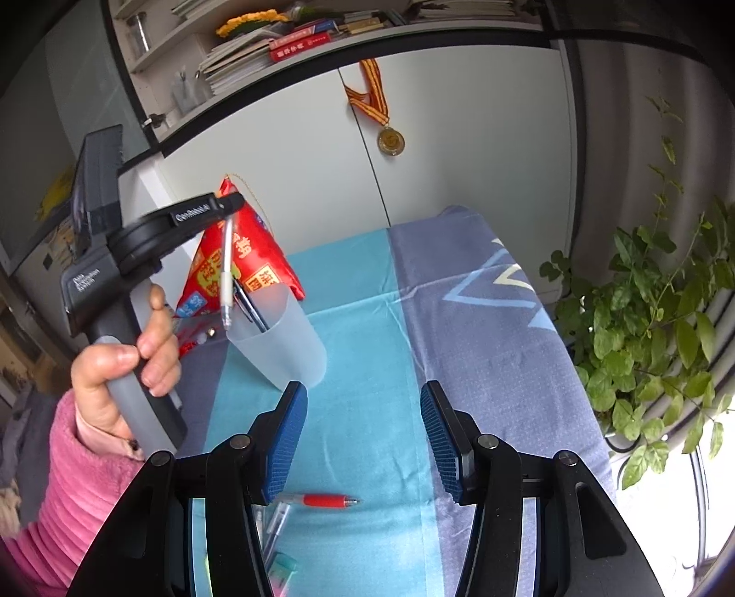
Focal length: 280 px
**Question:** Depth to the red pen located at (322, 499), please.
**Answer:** Approximately 19.5 cm

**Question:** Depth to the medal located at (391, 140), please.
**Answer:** Approximately 52.1 cm

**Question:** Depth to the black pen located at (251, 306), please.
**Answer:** Approximately 26.4 cm

